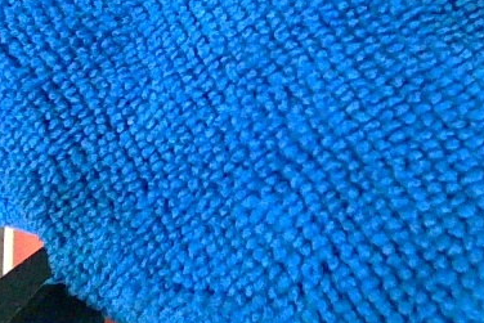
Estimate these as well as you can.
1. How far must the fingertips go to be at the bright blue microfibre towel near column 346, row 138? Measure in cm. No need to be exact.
About 4 cm
